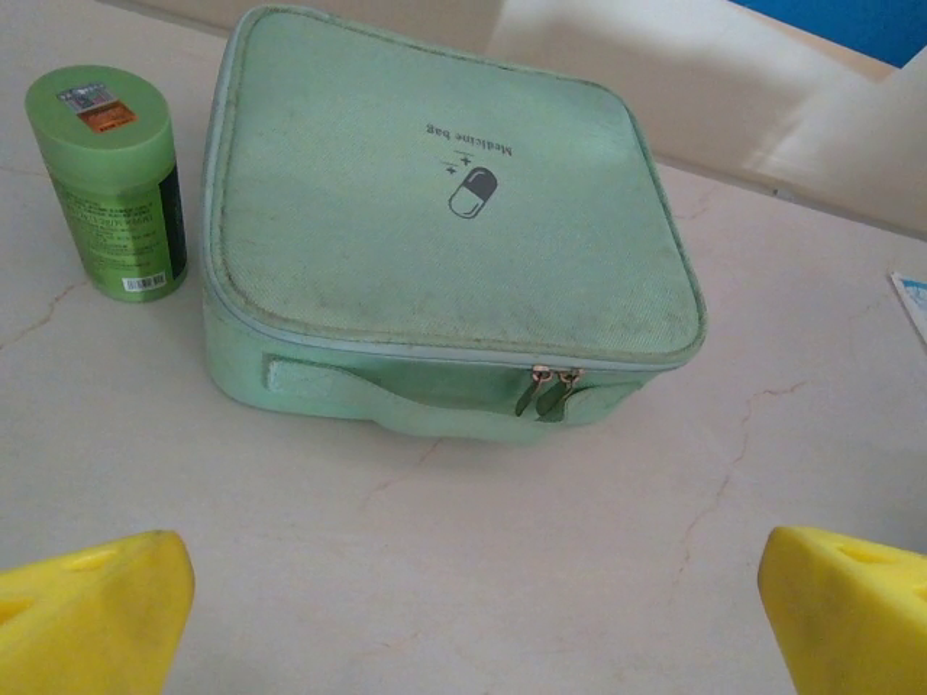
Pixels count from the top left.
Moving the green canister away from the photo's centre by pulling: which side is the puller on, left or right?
left
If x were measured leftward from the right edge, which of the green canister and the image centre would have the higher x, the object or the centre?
the object
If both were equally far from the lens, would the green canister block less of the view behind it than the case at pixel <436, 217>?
yes
